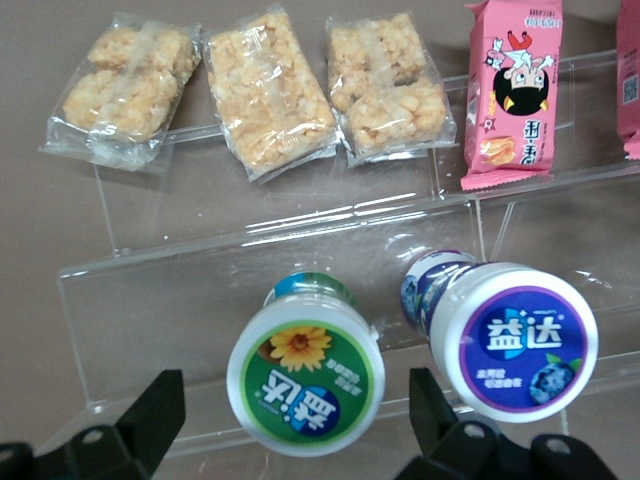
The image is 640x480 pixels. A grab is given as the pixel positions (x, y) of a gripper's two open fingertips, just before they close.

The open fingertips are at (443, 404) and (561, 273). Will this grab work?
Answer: Yes

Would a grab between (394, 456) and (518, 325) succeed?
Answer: No

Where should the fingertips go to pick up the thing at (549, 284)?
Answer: [[435, 402], [535, 245]]

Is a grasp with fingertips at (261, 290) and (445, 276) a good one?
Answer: No

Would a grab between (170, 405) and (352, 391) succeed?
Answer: No

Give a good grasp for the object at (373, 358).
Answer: [[218, 348], [399, 358]]

